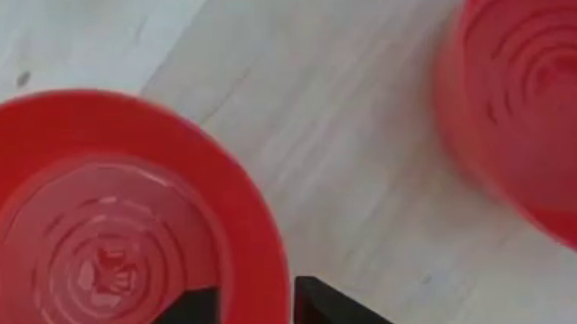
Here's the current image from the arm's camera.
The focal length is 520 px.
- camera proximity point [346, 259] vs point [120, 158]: point [120, 158]
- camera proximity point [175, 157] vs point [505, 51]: point [175, 157]
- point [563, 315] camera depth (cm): 20
